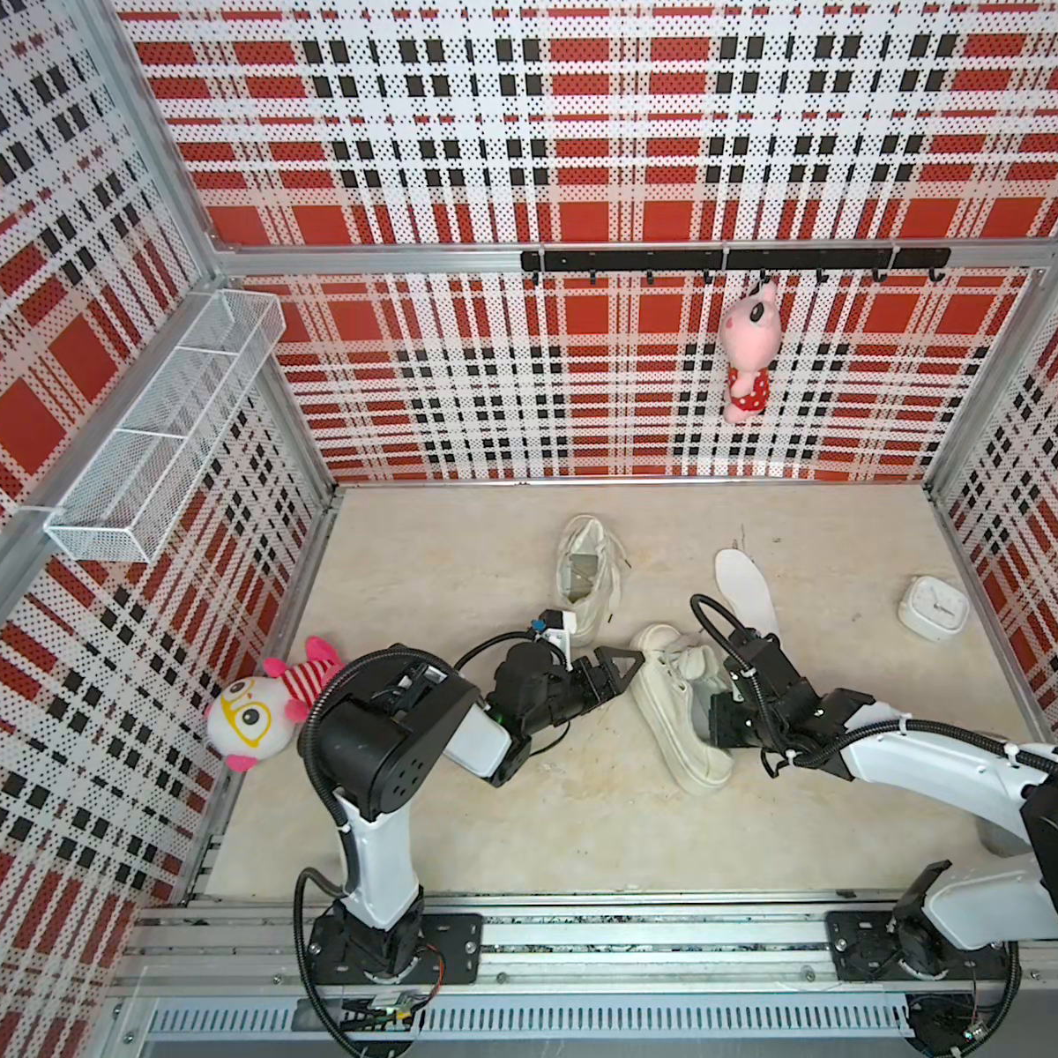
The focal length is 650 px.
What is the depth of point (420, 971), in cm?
73.1
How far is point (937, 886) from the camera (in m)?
0.646
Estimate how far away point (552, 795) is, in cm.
87.0
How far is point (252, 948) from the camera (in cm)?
76.3
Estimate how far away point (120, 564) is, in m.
0.760
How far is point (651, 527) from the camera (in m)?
1.167
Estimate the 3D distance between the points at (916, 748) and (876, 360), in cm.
74.7
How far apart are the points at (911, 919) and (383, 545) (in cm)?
95.0
